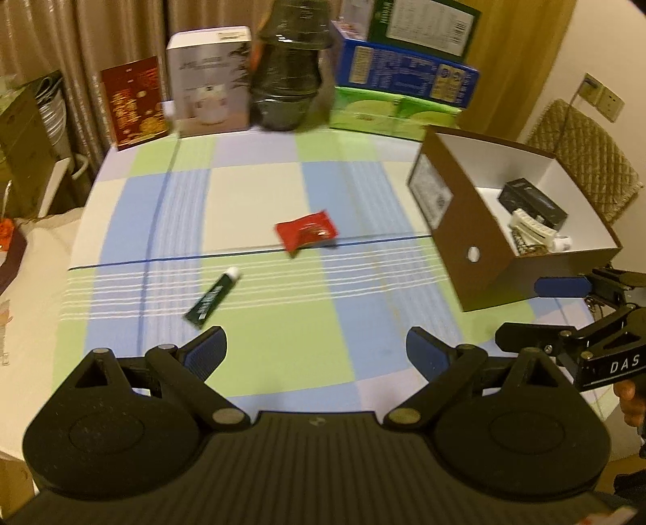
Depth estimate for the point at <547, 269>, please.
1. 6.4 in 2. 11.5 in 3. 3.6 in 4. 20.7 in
2

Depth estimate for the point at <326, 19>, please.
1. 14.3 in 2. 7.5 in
1

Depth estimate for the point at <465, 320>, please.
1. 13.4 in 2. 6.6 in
1

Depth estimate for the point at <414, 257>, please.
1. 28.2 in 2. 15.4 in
2

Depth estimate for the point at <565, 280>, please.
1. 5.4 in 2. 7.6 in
2

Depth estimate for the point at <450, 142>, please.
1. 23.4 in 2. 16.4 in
2

